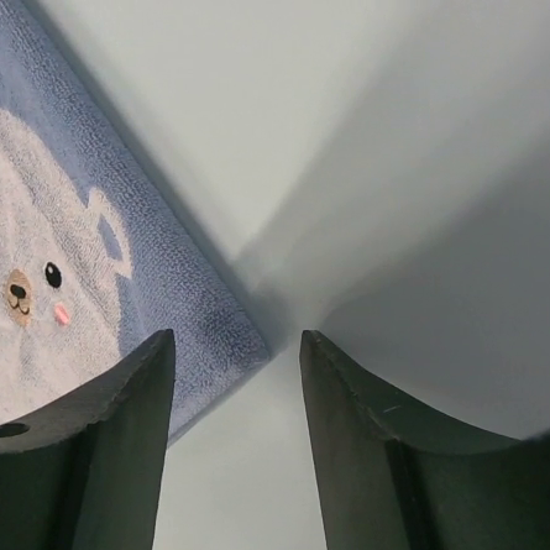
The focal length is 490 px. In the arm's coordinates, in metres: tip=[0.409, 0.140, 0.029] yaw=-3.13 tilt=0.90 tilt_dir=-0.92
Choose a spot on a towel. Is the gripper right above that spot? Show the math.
Towel: at (47, 258)
Spot straight below the gripper: (257, 345)
Gap right in the picture ≈ -0.121 m
Gap up in the picture ≈ 0.019 m
Picture right, in the arm's axes = (cos(yaw), sin(yaw)) = (cos(-3.13), sin(-3.13)) = (-1.000, -0.012)
Picture up, in the arm's axes = (-sin(yaw), cos(yaw)) = (0.012, -1.000)
Move = gap right × picture right + gap up × picture up = -0.121 × (-1.000, -0.012) + 0.019 × (0.012, -1.000) = (0.121, -0.018) m
Target = tip + move = (0.409, 0.140) + (0.121, -0.018) = (0.530, 0.122) m
Length of the move = √(0.121² + (-0.018)²) = 0.122 m
Lined up (within 0.02 m)? 0.122 ≥ 0.02, so no
